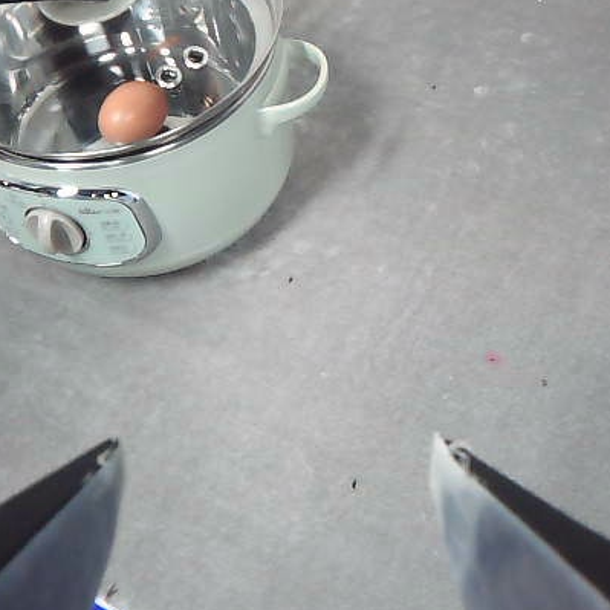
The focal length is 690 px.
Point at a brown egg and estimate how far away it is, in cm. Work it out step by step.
Pixel: (133, 109)
Endpoints: (100, 113), (167, 113)
Apparent span = 167 - 100 = 67 px
True span ≈ 4.8 cm
Depth = focal length * true span / apparent span = 690 * 4.8 / 67 = 49.4 cm
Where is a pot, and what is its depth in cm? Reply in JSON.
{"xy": [204, 205], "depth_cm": 46.0}
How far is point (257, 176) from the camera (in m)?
0.48
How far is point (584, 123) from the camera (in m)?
0.58
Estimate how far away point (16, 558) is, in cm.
8.4
